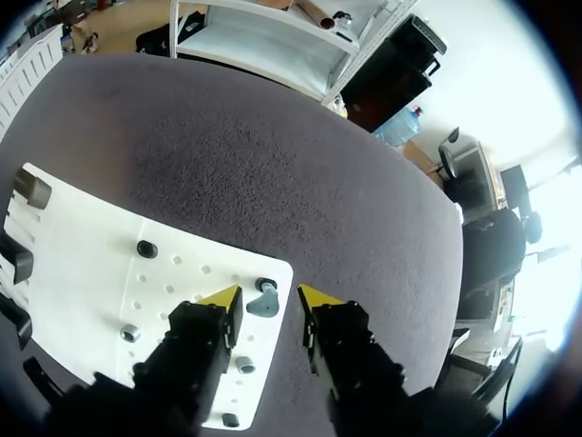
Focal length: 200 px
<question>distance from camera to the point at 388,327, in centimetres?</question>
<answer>About 17.4 centimetres from the camera.</answer>
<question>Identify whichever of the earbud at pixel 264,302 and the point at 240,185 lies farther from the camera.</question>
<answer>The point at 240,185 sits farther back.</answer>
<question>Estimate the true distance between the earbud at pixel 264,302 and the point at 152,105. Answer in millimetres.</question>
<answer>188 millimetres</answer>
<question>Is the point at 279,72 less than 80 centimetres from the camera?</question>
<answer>no</answer>
